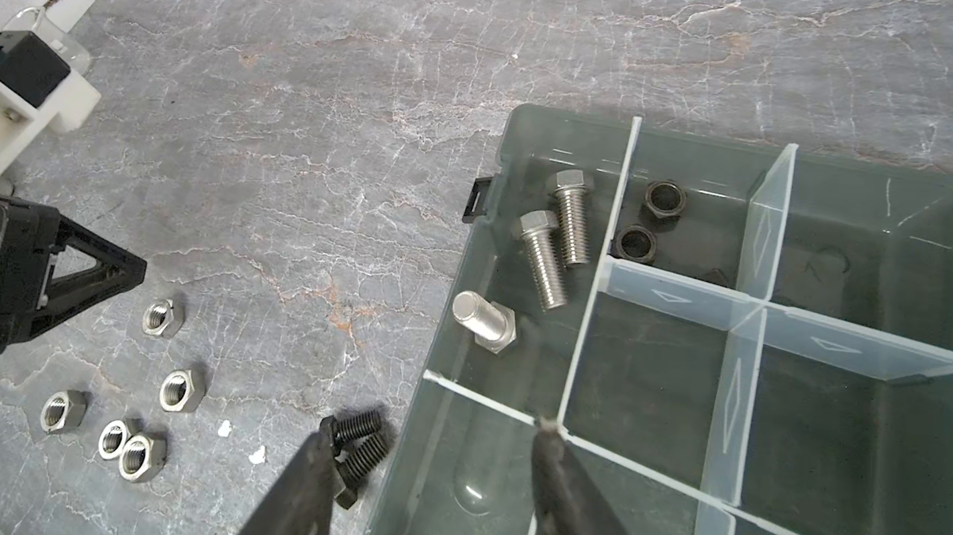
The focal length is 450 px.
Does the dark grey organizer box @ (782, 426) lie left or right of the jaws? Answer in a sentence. Relative to the gripper, the dark grey organizer box @ (782, 426) is on the right.
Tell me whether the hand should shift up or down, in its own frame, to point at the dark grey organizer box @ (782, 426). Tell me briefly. The gripper should go down.
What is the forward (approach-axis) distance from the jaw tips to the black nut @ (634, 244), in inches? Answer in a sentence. The axial distance from the jaws to the black nut @ (634, 244) is 6.1 inches.
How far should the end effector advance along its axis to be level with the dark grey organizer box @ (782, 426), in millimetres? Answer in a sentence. In the pointing direction, the distance still to close between the jaws and the dark grey organizer box @ (782, 426) is 82 millimetres.
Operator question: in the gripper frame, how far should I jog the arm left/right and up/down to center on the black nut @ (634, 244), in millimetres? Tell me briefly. Shift 116 millimetres right and 44 millimetres down.
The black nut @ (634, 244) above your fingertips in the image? Yes.
